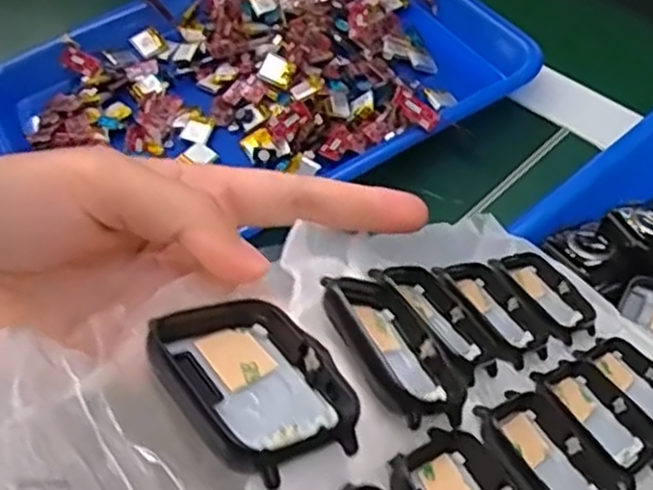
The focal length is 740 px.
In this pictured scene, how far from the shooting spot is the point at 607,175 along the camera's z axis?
384 mm

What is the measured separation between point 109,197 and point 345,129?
0.923 ft

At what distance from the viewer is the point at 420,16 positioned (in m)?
0.532

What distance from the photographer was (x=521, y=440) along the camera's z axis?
22.6 cm

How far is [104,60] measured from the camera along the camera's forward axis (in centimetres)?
54.6

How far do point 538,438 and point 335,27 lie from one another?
1.159 ft

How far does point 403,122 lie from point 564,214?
0.112 m

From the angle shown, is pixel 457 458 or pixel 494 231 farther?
pixel 494 231

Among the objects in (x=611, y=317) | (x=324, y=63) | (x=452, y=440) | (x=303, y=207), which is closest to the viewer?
(x=452, y=440)

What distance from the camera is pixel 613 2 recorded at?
1720 millimetres

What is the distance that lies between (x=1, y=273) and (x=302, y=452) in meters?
0.111

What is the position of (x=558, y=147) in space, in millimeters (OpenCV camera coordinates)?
(143, -60, 449)

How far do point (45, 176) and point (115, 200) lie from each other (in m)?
0.019

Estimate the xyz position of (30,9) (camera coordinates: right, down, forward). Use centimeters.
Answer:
(-29.0, -23.3, 72.8)

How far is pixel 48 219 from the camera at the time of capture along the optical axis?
204 mm

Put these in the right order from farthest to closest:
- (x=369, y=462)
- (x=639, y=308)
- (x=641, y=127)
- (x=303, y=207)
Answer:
(x=641, y=127) → (x=639, y=308) → (x=303, y=207) → (x=369, y=462)

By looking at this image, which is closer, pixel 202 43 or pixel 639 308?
pixel 639 308

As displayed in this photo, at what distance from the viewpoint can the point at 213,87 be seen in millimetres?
518

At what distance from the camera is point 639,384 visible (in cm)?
30.0

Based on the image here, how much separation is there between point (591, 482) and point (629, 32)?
5.890 ft

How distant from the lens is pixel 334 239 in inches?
9.36

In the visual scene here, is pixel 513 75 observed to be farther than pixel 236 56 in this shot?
No

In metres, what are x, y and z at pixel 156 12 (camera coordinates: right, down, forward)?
(-0.131, -0.180, 0.568)
